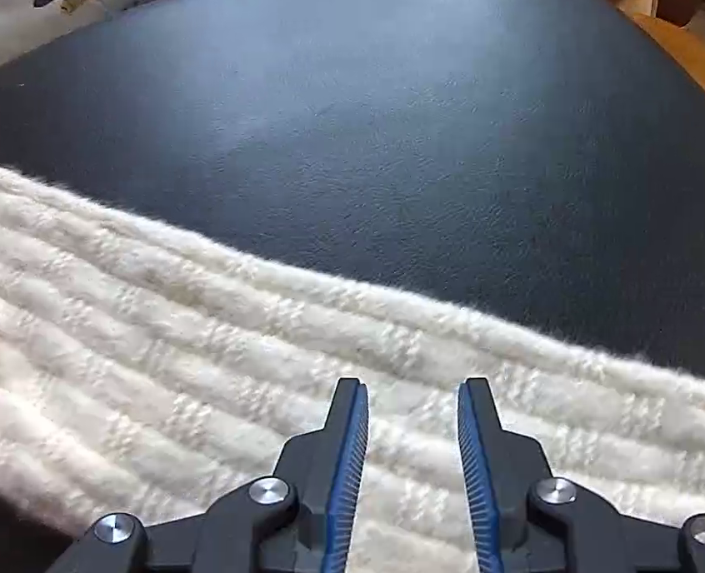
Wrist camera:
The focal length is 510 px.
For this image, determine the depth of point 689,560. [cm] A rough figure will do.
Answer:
6 cm.
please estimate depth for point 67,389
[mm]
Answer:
162 mm.
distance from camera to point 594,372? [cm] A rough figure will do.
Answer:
15 cm.
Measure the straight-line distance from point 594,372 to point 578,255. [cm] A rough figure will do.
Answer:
5 cm.
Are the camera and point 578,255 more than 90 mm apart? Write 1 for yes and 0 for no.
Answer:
1
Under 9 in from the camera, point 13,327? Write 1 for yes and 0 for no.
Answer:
1
